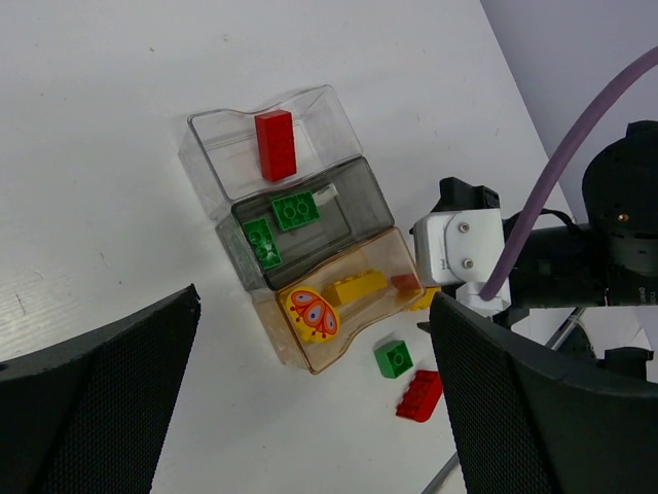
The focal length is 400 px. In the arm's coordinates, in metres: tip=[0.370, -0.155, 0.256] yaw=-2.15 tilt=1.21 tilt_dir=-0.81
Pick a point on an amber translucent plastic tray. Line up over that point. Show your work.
Amber translucent plastic tray: at (362, 325)
Going straight down, the gripper lands at: (180, 330)
Gap right in the picture ≈ 0.171 m
Gap up in the picture ≈ 0.011 m
Picture right, in the arm's axes = (cos(yaw), sin(yaw)) = (cos(-2.15), sin(-2.15)) = (-0.547, -0.837)
Picture up, in the arm's axes = (-sin(yaw), cos(yaw)) = (0.837, -0.547)
Move = gap right × picture right + gap up × picture up = 0.171 × (-0.547, -0.837) + 0.011 × (0.837, -0.547) = (-0.084, -0.149) m
Target = tip + move = (0.370, -0.155) + (-0.084, -0.149) = (0.286, -0.304) m
Length of the move = √((-0.084)² + (-0.149)²) = 0.171 m
Lined up already (within 0.02 m)? 0.171 ≥ 0.02, so no
